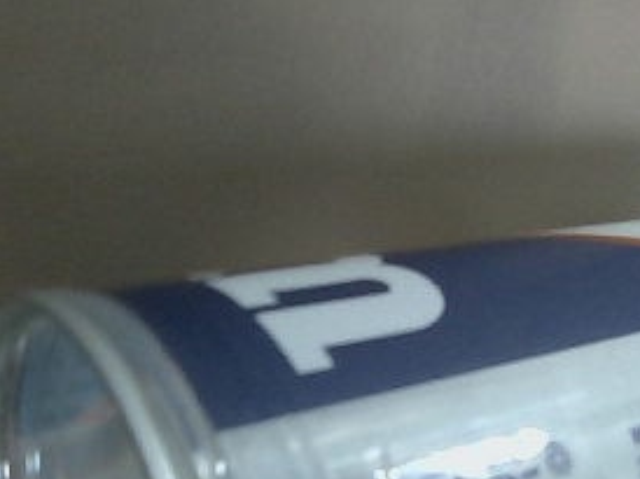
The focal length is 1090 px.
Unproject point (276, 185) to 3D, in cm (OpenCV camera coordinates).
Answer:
(-0.7, -0.9, 19.1)

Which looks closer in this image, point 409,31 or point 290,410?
point 290,410

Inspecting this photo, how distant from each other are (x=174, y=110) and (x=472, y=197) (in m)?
0.070

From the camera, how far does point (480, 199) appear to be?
22.0 centimetres

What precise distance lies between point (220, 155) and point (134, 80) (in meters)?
0.020

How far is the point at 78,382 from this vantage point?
15.2 cm

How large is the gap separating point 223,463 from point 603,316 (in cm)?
6.7

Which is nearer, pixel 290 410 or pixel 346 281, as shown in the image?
pixel 290 410

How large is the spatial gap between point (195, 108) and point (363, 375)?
0.224 ft

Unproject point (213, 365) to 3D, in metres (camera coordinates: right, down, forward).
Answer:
(-0.011, 0.014, 0.118)

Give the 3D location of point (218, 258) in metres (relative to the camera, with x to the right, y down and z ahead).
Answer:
(-0.017, 0.003, 0.188)

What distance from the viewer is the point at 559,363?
0.465 feet

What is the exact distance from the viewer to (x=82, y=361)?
5.90 inches

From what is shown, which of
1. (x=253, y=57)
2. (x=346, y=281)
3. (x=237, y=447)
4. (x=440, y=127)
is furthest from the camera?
(x=440, y=127)

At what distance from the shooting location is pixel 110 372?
119mm

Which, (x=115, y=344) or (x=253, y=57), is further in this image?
(x=253, y=57)

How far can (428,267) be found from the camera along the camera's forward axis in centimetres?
15.0

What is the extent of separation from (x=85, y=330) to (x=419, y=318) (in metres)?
0.041

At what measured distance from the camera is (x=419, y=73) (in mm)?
202

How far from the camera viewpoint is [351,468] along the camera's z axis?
0.117 metres

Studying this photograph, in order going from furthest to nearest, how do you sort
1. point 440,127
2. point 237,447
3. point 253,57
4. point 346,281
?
1. point 440,127
2. point 253,57
3. point 346,281
4. point 237,447

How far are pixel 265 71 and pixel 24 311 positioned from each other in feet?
0.202

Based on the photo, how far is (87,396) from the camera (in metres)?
0.153
